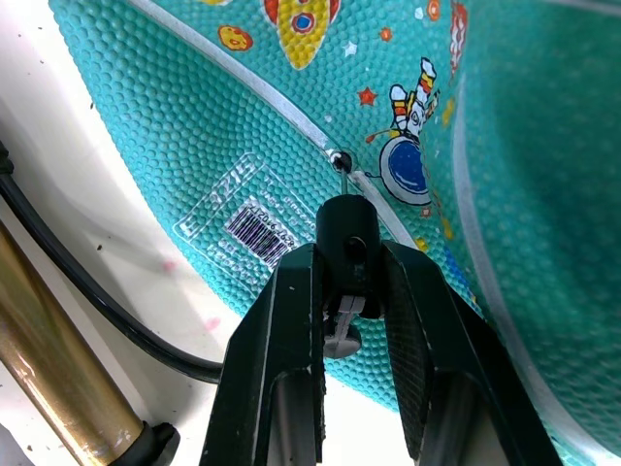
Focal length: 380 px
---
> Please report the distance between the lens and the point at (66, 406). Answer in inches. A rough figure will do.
Roughly 7 inches from the viewpoint.
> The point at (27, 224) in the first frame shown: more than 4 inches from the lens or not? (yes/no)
yes
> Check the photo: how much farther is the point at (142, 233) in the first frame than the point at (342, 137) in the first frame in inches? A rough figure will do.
Looks like 2 inches.
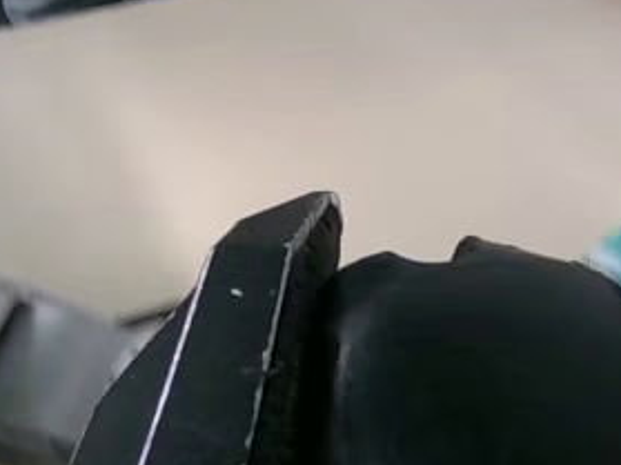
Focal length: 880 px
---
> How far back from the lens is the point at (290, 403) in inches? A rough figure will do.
Its depth is about 3 inches.
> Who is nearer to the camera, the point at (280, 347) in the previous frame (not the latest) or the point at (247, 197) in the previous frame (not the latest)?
The point at (280, 347) in the previous frame (not the latest) is the nearer one.
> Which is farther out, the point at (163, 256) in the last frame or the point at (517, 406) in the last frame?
The point at (163, 256) in the last frame, I'd say.
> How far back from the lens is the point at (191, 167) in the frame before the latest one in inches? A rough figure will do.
It's 4 inches away.
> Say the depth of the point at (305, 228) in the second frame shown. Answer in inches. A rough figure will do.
Depth: 3 inches.
